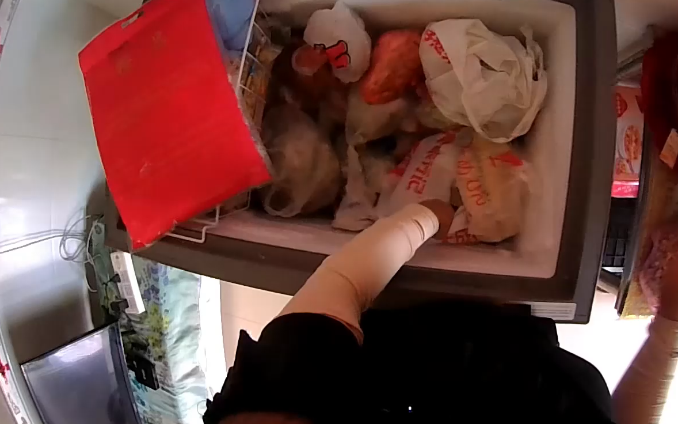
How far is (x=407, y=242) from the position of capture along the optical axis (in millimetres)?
419

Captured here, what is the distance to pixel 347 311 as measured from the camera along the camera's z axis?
313mm

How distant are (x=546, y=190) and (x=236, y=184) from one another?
0.48m

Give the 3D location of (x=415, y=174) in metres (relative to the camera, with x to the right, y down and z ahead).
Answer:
(0.156, -0.078, 0.713)

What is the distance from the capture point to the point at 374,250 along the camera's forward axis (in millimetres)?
381

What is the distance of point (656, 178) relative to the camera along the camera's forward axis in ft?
1.54

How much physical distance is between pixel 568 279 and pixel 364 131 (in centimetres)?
51.3

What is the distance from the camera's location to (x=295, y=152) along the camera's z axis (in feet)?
2.38

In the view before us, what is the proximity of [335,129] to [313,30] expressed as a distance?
12.90 inches

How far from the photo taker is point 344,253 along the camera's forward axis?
392 millimetres

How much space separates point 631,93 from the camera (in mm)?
693

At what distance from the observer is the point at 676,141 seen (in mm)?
434

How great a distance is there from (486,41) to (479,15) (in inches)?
3.80

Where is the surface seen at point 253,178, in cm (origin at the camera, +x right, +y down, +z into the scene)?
(-13.1, -4.9, 52.4)

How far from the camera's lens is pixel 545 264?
0.47 m

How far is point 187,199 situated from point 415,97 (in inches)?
19.16

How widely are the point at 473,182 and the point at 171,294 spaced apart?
37.38 inches

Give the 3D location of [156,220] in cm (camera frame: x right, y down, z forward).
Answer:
(-30.5, 1.6, 52.7)
